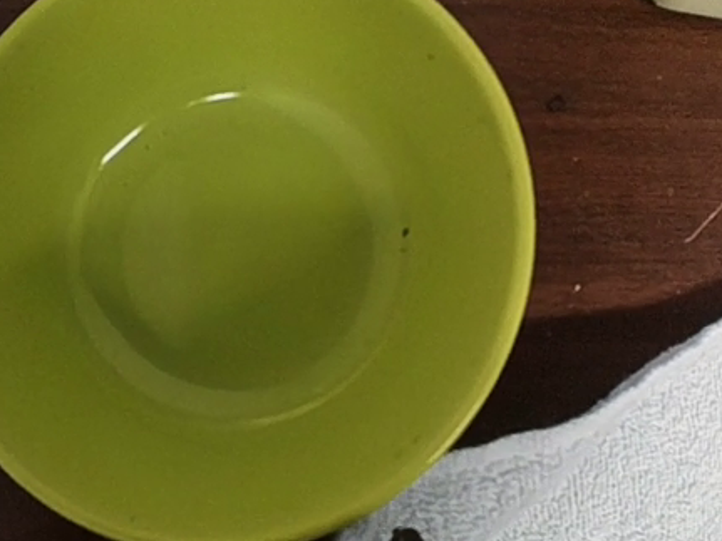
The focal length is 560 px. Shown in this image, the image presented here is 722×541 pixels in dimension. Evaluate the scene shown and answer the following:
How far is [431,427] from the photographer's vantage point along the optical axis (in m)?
0.084

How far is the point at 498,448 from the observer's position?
0.432 ft

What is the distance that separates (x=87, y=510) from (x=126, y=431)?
0.028 m

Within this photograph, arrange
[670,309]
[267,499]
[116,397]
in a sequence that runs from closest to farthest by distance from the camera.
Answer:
[267,499]
[116,397]
[670,309]

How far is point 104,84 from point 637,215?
13.9 cm

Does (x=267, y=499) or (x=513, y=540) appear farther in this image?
(x=513, y=540)

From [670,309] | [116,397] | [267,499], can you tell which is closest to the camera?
[267,499]

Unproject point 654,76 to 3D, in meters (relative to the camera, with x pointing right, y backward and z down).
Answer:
(0.087, -0.145, -0.057)

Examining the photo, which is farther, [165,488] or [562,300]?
[562,300]

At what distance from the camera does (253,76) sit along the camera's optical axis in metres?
0.127

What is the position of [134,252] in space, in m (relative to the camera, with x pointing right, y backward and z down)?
(-0.054, -0.128, -0.004)

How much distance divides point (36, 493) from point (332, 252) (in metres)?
0.081

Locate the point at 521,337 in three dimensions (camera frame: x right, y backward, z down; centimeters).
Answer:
(4.0, -13.7, 1.7)

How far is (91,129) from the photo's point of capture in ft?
0.392

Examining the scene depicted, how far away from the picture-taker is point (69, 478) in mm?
85

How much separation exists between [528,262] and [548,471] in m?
0.072

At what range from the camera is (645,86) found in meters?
0.145

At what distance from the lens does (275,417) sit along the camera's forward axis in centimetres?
12.0

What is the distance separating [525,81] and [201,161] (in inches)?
3.48

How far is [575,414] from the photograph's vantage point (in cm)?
13.5

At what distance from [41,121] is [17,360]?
5.2 centimetres

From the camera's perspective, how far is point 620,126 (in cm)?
14.3

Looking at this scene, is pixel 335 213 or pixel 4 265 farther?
pixel 335 213
